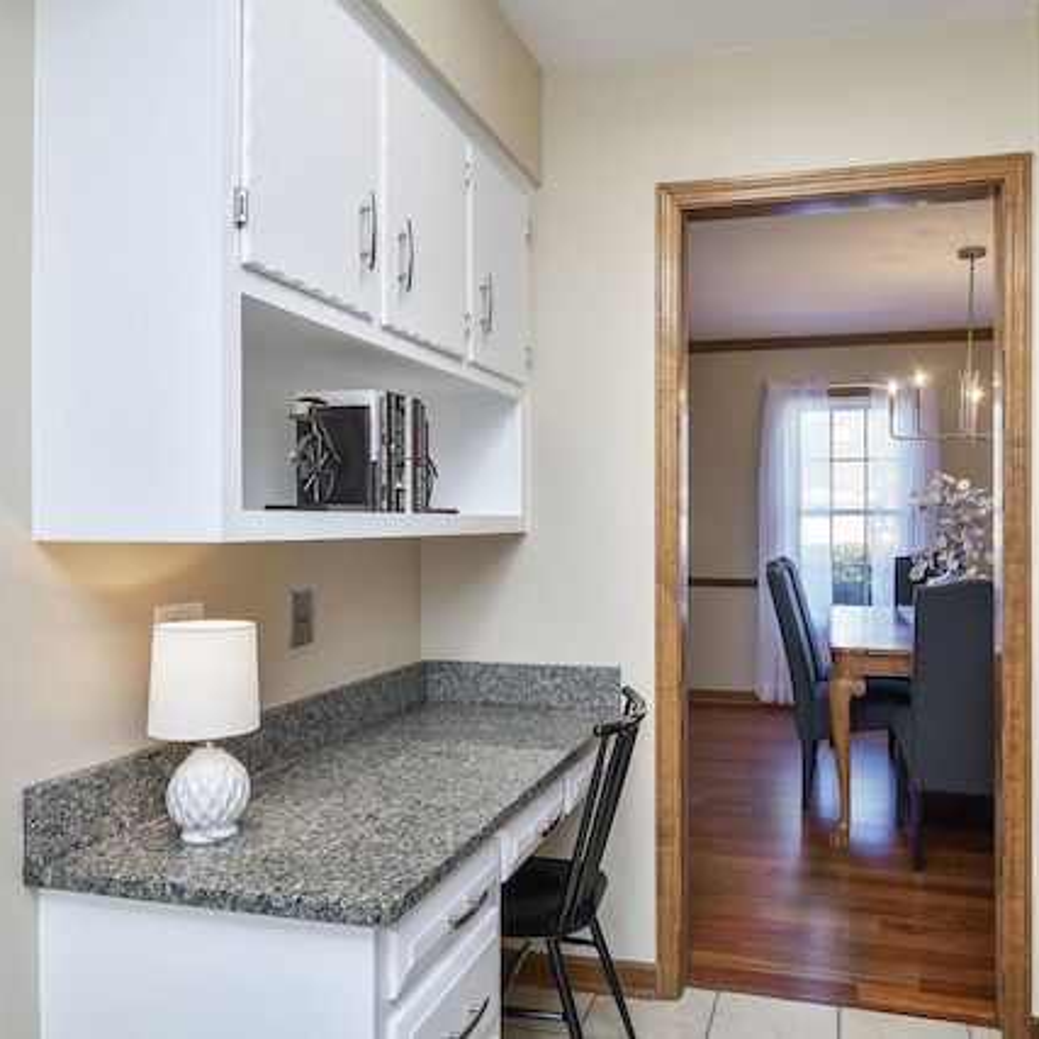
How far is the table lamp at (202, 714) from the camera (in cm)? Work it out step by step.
Edge pixels: (203, 618), (203, 845)
Real size ≈ 35.1 cm
Size in pixels = 845 - 618 = 227 px
Focal length ≈ 880 px
Distance = focal length × real size / size in pixels = 880 × 35.1 / 227 = 136.1 cm
